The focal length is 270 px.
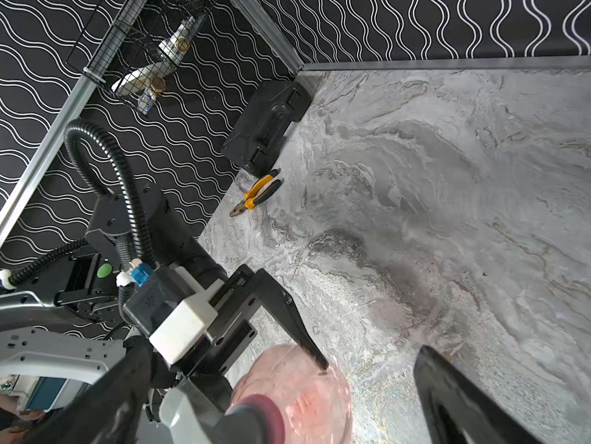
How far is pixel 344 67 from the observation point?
0.669m

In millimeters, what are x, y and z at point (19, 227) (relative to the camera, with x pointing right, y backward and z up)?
(-630, -591, -12)

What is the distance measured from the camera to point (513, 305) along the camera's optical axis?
0.997ft

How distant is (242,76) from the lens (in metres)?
0.759

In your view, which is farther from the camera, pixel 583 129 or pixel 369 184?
pixel 369 184

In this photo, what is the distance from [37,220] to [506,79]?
94.6 cm

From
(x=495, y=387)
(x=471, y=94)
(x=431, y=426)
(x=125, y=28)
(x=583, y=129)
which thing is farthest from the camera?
(x=125, y=28)

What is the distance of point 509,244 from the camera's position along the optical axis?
0.325m

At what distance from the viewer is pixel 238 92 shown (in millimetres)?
766

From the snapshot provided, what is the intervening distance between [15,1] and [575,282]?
0.925 meters

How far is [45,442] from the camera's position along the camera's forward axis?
6.0 cm

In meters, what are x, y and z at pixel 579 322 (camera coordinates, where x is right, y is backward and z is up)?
(0.265, -0.270, -0.087)

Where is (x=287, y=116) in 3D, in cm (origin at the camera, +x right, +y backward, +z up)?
(-2.1, -65.8, 24.4)

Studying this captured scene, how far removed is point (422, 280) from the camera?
368 millimetres

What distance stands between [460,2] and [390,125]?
0.184 meters

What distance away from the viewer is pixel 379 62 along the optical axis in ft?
1.943

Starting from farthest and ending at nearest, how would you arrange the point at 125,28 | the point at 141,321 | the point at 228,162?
the point at 228,162, the point at 125,28, the point at 141,321

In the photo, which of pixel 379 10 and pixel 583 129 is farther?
pixel 379 10

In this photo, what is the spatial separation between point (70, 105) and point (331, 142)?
1.825ft

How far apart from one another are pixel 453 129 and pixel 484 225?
0.151 metres

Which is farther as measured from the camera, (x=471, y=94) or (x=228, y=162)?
(x=228, y=162)

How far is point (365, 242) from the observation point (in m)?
0.441

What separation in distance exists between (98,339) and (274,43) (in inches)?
30.91
